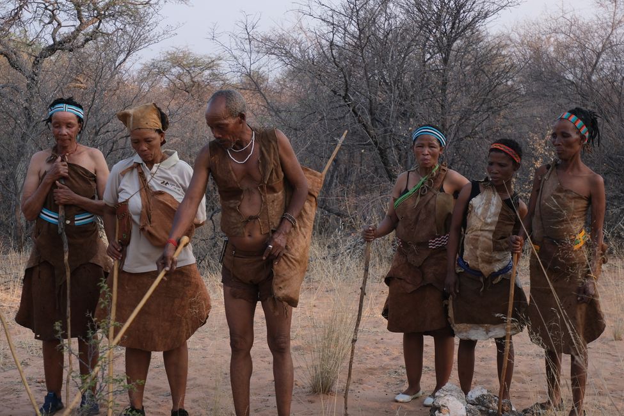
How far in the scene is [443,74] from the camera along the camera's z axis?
30.5 ft

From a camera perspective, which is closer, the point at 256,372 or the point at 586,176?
the point at 586,176

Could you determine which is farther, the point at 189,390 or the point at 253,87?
the point at 253,87

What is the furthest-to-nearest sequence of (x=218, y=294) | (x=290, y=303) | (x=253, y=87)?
(x=253, y=87), (x=218, y=294), (x=290, y=303)

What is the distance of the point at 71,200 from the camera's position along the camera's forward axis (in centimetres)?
365

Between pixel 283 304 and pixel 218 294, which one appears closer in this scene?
pixel 283 304

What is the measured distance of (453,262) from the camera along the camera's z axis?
3816mm

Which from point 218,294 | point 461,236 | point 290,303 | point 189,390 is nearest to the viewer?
point 290,303

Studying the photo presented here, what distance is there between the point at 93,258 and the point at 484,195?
226cm

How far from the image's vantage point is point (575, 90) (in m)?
11.4

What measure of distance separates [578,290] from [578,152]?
75 cm

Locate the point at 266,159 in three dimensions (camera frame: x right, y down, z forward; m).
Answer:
(-0.23, -0.24, 3.34)

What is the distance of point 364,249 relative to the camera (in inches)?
326

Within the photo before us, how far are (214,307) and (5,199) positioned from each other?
5.22 m

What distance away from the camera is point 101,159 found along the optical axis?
390 centimetres

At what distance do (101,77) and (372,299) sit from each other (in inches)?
238

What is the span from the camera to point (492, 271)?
3742 millimetres

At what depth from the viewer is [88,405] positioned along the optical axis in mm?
2650

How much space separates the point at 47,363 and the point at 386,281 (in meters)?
2.06

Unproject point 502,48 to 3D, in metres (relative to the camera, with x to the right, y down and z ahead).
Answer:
(2.89, -2.42, 10.13)

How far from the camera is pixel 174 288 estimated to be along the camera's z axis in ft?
11.8

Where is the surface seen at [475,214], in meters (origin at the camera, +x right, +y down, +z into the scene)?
(0.93, 0.04, 3.78)

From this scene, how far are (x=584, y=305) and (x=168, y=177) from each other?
2.36 meters
